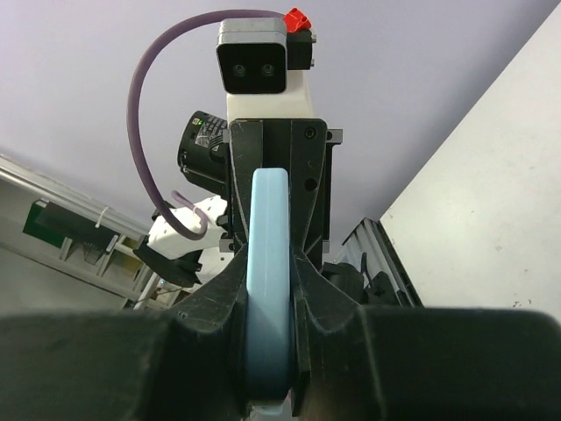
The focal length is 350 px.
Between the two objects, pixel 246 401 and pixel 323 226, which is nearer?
pixel 246 401

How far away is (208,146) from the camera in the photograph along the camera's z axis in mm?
306

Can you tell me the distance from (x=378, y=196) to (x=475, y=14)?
1.286 feet

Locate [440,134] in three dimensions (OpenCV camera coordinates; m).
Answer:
(0.342, -0.158, 0.725)

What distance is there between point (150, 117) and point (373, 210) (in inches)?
20.90

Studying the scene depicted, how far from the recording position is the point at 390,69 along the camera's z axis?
67.0 centimetres

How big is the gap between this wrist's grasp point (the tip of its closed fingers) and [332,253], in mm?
735

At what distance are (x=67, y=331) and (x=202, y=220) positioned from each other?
0.393m

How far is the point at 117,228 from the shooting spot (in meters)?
0.784

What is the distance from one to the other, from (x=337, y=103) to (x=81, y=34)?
50.3cm

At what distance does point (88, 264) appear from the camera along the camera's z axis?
2.961 meters

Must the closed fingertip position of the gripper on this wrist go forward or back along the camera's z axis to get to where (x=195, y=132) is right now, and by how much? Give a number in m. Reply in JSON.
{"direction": "forward", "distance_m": 0.158}

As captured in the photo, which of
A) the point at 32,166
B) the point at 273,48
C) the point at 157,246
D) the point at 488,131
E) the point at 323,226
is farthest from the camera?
the point at 32,166

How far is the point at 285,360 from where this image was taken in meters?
0.082

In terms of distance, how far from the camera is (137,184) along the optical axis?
769 mm

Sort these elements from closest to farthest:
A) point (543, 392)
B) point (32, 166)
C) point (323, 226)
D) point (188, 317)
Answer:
1. point (543, 392)
2. point (188, 317)
3. point (323, 226)
4. point (32, 166)

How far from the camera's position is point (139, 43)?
2.094ft

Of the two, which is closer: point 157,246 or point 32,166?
point 157,246

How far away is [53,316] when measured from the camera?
0.033m

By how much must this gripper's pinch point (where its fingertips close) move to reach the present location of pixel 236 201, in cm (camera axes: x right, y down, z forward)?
(-2.6, -2.4, 8.3)

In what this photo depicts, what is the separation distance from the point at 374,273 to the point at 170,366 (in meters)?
0.678

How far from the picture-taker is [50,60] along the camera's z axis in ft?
2.138

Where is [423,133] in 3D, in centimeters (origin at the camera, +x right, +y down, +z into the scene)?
(30.6, -16.0, 72.5)

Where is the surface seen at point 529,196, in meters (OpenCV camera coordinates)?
(0.331, -0.018, 0.450)

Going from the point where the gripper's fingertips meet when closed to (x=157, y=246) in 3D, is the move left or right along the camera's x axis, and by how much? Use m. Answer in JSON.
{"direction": "left", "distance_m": 0.176}

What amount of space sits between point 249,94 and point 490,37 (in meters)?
0.636
